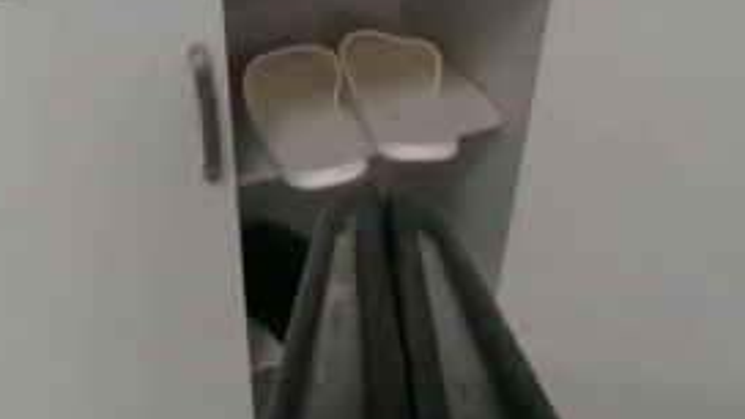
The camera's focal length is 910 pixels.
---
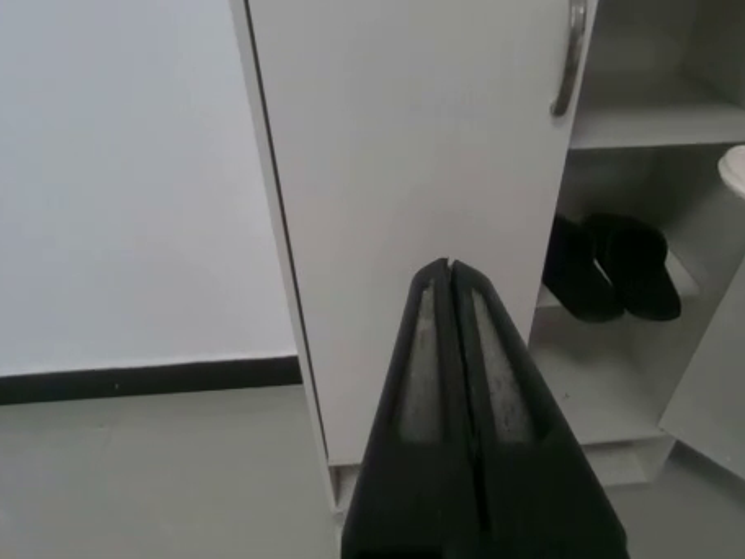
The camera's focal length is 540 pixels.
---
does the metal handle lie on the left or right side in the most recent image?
right
